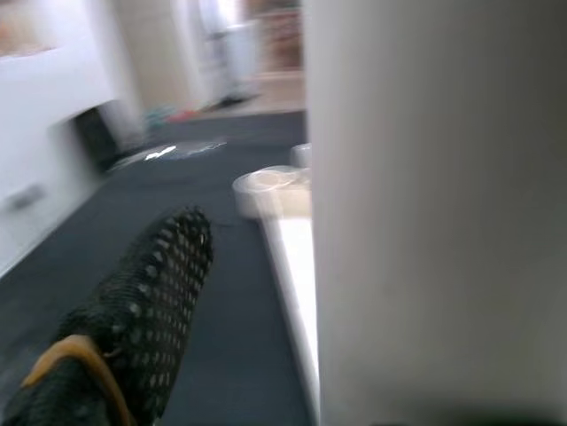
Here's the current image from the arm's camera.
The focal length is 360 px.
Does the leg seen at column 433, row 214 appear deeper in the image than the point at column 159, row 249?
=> nope
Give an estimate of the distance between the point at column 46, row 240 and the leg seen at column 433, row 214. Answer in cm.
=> Estimated: 46.6 cm.
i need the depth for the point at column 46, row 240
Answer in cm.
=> It's about 40.4 cm away.
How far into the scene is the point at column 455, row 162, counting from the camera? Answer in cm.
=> About 4.2 cm from the camera.
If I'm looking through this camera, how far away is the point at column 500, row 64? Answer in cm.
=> Its depth is about 3.8 cm.
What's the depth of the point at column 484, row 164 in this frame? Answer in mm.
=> It's 41 mm away.
